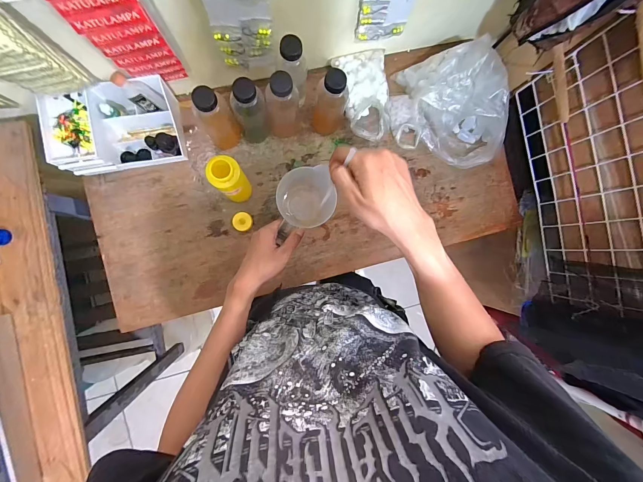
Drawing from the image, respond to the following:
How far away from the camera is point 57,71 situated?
1.536 feet

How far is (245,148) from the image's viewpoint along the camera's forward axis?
0.693 metres

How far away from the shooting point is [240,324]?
0.444 m

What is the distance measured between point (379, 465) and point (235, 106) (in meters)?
0.578

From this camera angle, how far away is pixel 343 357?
30.6cm

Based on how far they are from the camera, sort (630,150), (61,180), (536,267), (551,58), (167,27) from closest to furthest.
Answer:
(167,27) < (630,150) < (551,58) < (536,267) < (61,180)

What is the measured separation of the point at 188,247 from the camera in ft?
2.209

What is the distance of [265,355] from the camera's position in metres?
0.325

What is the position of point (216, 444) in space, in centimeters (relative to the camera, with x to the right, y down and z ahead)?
(-7.9, 15.4, 22.4)

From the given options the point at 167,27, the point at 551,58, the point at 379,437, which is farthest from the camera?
the point at 551,58

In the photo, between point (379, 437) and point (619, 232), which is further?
point (619, 232)

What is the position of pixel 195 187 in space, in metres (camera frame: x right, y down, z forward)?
(-0.291, -0.124, 0.679)

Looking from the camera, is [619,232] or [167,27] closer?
[167,27]

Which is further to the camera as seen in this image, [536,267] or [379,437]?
[536,267]

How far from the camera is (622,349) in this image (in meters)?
0.588

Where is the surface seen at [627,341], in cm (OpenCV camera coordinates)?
(60.3, 19.9, 58.3)

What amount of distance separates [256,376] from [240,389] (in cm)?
2.2

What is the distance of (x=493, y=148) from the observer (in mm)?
680

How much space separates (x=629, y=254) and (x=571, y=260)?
4.58 inches

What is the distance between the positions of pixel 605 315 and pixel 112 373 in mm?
1670

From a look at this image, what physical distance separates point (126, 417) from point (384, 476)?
1.580m

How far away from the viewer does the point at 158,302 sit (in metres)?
0.663

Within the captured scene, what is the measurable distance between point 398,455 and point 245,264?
336 mm
